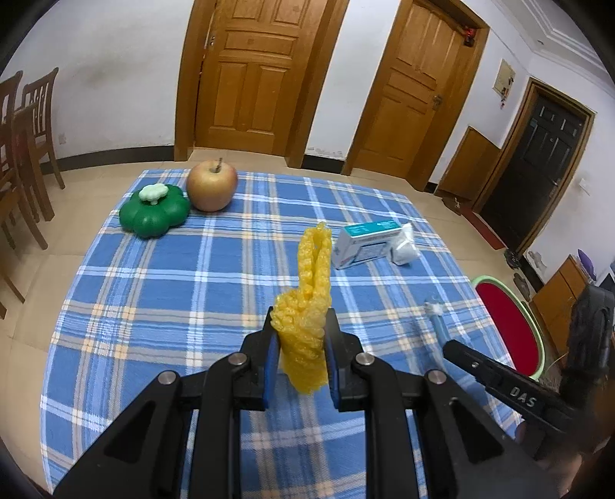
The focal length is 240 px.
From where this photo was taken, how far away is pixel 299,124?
61.4 inches

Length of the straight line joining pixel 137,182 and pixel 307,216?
11.5 inches

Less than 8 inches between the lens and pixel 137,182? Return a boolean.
false

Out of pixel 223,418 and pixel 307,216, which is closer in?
pixel 223,418

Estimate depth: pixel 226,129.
64.6 inches

